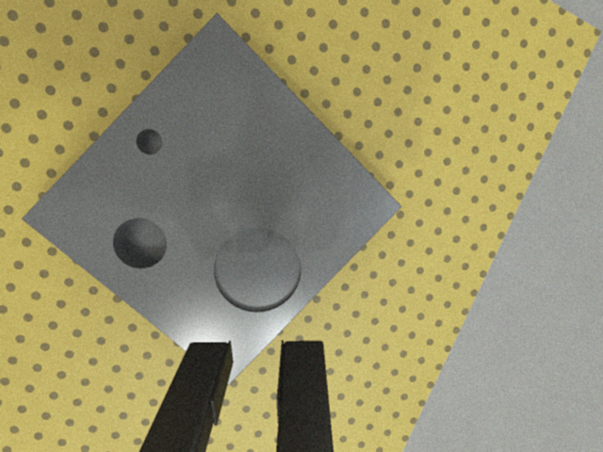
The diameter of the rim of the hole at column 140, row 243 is 2.4 centimetres.
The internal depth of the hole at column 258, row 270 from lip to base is 0.3 centimetres.
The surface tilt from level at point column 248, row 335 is 0°.
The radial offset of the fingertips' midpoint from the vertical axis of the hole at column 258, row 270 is 1.5 centimetres.
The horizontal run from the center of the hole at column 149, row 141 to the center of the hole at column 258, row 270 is 7.7 centimetres.
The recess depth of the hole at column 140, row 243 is 1.3 centimetres.
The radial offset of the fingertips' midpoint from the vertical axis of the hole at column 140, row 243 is 6.2 centimetres.
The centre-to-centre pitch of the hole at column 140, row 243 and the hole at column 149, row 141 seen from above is 4.6 centimetres.
